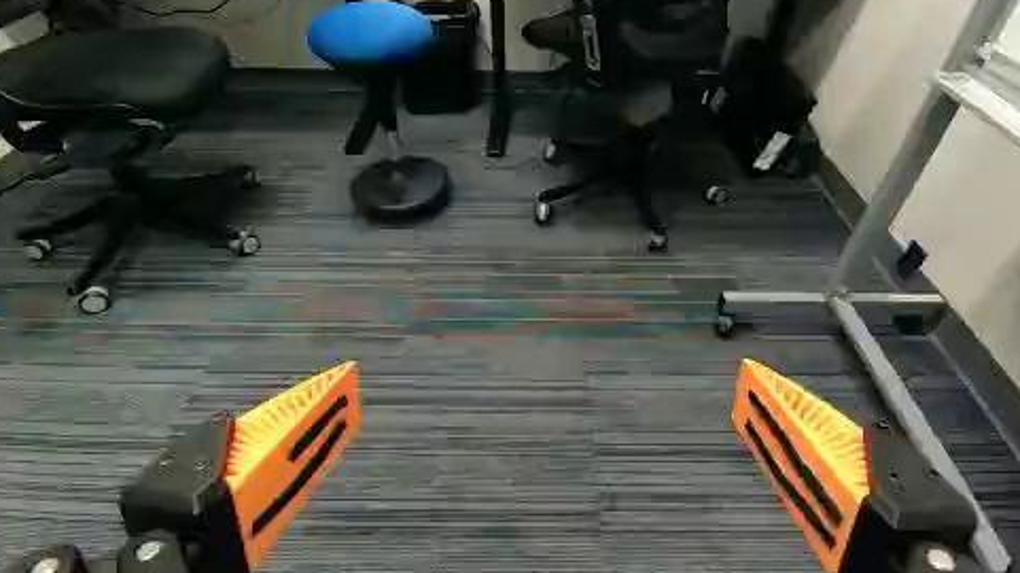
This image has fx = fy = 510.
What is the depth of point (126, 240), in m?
1.539
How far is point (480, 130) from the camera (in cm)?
210.2
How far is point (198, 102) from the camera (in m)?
1.196
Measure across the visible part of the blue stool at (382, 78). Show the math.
Actual size ≈ 59.8 cm
Edge pixels: (361, 3), (422, 215)
Size in the image = sqrt((422 - 361)^2 + (215 - 3)^2) = 221 px
